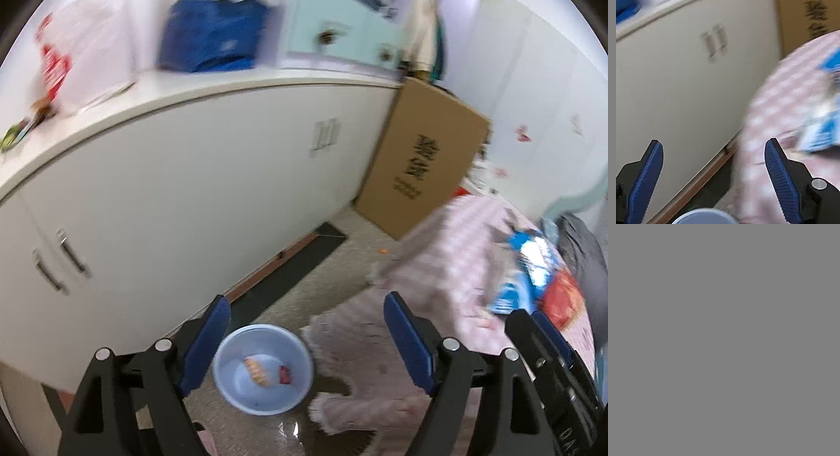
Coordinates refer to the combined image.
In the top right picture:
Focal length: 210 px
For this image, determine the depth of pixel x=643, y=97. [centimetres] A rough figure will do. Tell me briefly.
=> Looks like 61 cm.
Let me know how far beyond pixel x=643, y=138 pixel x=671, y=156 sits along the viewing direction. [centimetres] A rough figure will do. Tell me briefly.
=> Close to 13 cm.
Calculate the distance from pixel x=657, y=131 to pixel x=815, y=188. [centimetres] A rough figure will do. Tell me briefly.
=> Around 67 cm.
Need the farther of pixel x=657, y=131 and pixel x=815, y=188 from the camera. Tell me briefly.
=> That would be pixel x=657, y=131.
